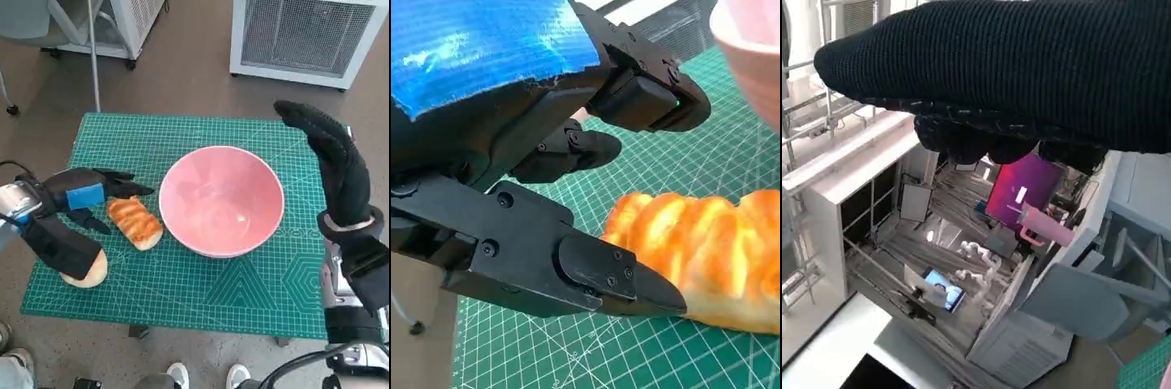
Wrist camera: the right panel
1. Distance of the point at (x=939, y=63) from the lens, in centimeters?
7.0 centimeters, roughly.
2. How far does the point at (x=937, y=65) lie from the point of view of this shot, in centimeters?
Estimated at 7.1 centimeters.
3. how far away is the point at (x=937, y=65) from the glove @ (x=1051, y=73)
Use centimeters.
Roughly 2.5 centimeters.
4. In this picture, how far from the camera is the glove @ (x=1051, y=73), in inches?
Depth: 2.4 inches.
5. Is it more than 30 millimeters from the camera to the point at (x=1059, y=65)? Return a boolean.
True
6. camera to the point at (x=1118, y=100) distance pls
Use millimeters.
59 millimeters, roughly.
